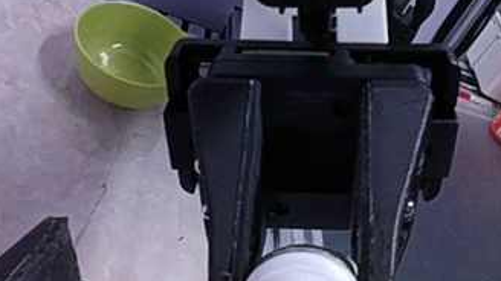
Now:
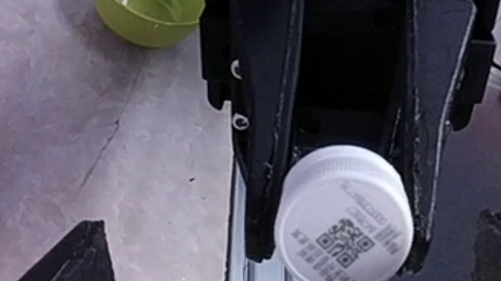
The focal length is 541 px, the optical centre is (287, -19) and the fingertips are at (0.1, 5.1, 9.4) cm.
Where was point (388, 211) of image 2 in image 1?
out of view
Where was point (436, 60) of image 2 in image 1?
[391, 156]
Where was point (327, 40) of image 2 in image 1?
[288, 132]
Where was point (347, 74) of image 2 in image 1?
[309, 164]
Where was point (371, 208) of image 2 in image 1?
out of view
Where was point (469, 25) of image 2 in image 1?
[425, 115]
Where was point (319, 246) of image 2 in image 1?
out of view
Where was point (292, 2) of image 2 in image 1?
[247, 104]
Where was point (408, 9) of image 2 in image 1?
[363, 104]
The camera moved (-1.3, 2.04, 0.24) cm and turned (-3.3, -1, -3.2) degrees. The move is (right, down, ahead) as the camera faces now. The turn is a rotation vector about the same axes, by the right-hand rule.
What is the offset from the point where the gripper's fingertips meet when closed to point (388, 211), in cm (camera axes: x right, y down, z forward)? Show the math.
Match in image 1: out of view, so can't triangulate
Estimated depth ≈ 9.6 cm
Right of the camera ≈ 1.9 cm
Down from the camera ≈ 4.4 cm
Offset = (right, down, depth) − fingertips = (1.9, 4.4, 9.6) − (0.1, 5.1, 9.4) = (1.8, -0.7, 0.2) cm
Would the fingertips close on that exact spot? yes
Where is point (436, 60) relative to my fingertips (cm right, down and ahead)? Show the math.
Match in image 1: (391, 156)
Lens distortion: too large to triangulate
Estimated depth ≈ 13.8 cm
Right of the camera = (x − centre x) × depth ÷ focal length = (436 − 287) × 13.8 ÷ 541 = 3.8 cm
Down from the camera = (y − centre y) × depth ÷ focal length = (60 − (-19)) × 13.8 ÷ 541 = 2.0 cm
Offset = (right, down, depth) − fingertips = (3.8, 2.0, 13.8) − (0.1, 5.1, 9.4) = (3.7, -3.1, 4.4) cm
Would the fingertips close on that exact spot? no
